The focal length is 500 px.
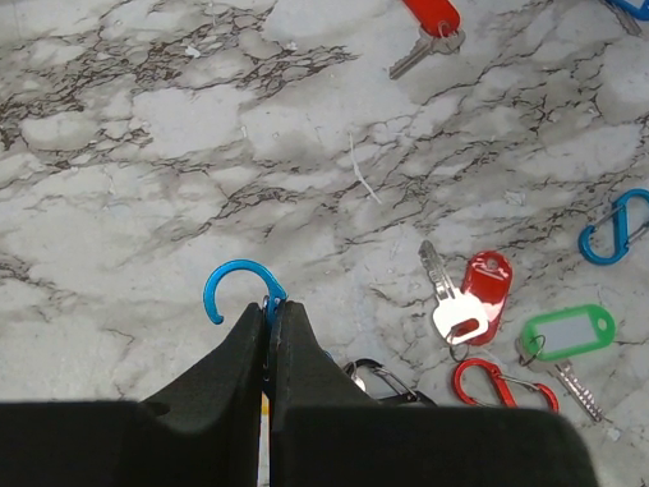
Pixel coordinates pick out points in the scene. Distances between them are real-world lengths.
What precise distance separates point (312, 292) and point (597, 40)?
0.226 meters

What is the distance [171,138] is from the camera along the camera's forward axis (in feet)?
0.856

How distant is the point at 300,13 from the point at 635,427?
0.909 ft

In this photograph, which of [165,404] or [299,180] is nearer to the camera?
[165,404]

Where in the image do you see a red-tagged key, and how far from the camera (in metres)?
[484, 297], 0.250 metres

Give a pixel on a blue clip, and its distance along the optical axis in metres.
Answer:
[247,286], 0.244 metres

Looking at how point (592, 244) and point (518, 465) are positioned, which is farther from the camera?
point (592, 244)

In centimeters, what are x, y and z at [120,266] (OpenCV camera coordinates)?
(-10.0, 1.1, 24.0)

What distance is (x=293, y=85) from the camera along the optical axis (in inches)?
10.87

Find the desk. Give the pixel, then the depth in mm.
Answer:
(139, 131), 261 mm

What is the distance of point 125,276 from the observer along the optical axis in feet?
0.785

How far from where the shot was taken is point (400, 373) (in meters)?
0.239

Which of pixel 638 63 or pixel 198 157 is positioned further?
pixel 638 63

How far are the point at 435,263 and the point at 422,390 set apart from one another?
62mm

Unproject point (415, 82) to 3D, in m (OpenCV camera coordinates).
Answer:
(0.051, -0.090, 0.284)

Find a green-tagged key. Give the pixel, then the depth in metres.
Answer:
(567, 329), 0.251 metres

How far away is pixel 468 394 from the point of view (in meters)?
0.240

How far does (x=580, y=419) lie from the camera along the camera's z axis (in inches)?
9.50

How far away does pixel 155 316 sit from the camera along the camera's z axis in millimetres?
236

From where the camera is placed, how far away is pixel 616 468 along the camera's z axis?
237mm

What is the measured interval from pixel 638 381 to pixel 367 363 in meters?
0.134
